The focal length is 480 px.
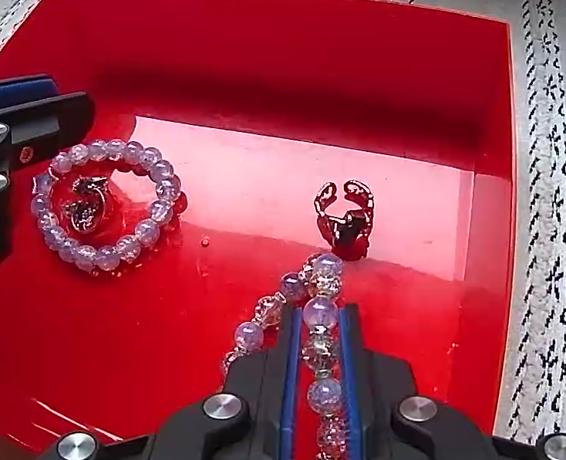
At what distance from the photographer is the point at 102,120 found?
0.708ft

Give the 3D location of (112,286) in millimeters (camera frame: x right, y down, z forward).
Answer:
(-67, 23, 177)

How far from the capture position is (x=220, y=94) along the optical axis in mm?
211

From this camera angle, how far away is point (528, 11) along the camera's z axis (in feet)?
0.727

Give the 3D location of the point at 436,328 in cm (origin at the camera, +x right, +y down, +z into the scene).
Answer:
(5.2, 3.5, 15.6)

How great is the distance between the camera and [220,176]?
0.634 feet

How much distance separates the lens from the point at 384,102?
19.3 cm

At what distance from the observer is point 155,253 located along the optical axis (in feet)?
0.595

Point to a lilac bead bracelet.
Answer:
[105,211]

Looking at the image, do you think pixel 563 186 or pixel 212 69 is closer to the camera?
pixel 563 186

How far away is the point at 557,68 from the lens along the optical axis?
0.202m

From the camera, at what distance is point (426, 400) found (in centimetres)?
7.6

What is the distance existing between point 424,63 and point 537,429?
14.4 centimetres

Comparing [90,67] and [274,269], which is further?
[90,67]

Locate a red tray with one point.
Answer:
(288, 19)

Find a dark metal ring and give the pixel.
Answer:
(352,220)

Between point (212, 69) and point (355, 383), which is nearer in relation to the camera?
point (355, 383)

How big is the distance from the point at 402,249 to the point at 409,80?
69mm
